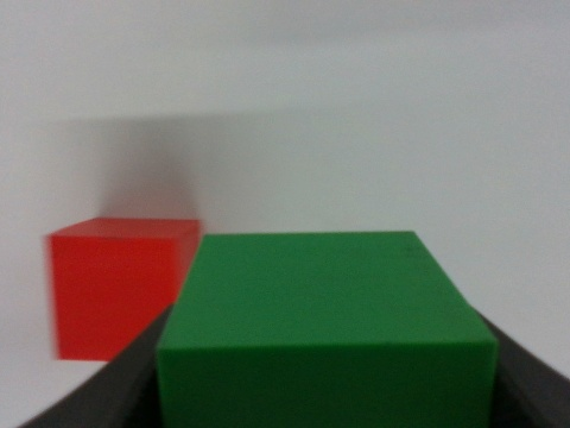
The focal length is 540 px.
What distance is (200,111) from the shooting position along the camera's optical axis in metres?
0.244

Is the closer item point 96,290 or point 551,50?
point 96,290

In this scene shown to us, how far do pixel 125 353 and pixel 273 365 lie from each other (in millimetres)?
30

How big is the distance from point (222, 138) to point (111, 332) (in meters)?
0.100

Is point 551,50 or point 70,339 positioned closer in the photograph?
point 70,339

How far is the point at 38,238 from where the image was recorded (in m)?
0.243

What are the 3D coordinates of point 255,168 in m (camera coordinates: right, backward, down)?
(-0.013, -0.247, -0.021)

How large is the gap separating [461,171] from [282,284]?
0.164 m

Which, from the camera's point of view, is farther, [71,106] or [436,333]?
[71,106]

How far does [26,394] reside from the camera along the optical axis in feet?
0.851

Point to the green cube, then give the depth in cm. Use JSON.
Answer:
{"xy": [328, 321], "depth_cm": 9.0}

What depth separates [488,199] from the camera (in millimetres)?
243

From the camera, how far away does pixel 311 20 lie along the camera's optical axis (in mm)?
241

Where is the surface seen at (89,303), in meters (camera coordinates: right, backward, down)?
(-0.068, -0.189, 0.031)

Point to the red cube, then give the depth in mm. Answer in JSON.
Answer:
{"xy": [119, 285], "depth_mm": 188}

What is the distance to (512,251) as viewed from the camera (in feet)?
0.802

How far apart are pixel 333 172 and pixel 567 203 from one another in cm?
10.5

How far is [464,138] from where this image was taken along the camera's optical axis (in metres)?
0.243

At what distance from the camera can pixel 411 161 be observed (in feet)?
0.807
